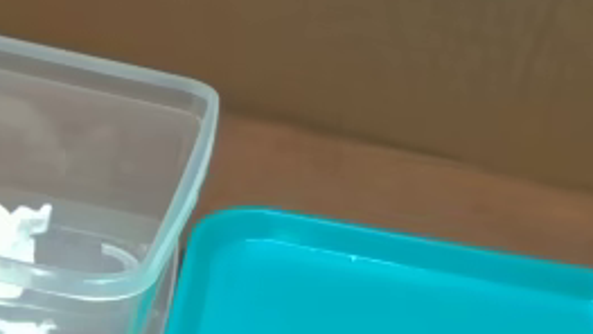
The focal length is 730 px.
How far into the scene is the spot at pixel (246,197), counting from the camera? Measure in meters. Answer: 0.502m.
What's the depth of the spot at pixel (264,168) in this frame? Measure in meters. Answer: 0.547m.
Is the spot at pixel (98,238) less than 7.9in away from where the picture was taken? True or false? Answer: False.
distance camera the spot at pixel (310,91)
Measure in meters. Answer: 0.622m.
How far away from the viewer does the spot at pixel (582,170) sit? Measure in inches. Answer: 25.2in.
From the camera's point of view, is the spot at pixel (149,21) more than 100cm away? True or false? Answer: False.
